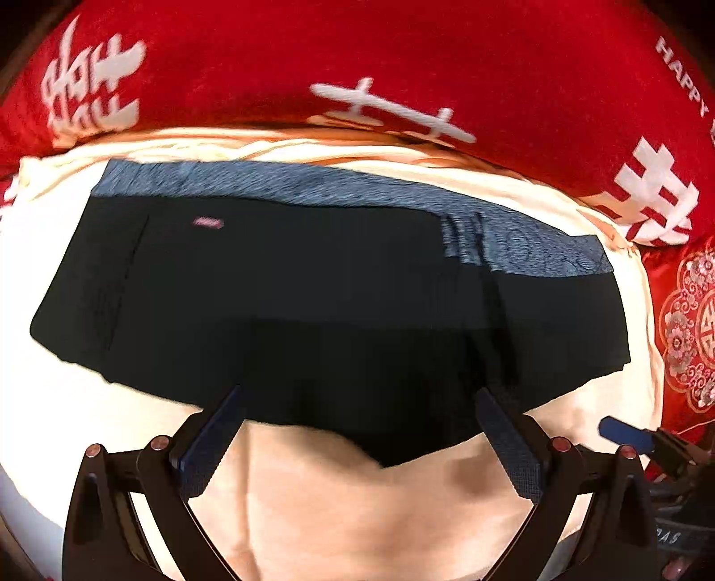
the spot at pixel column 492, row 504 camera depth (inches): 7.0
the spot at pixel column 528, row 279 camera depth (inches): 7.9
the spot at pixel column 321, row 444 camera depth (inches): 6.8
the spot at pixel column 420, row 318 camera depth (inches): 7.4
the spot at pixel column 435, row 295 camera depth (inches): 7.6
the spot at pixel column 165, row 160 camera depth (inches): 7.7
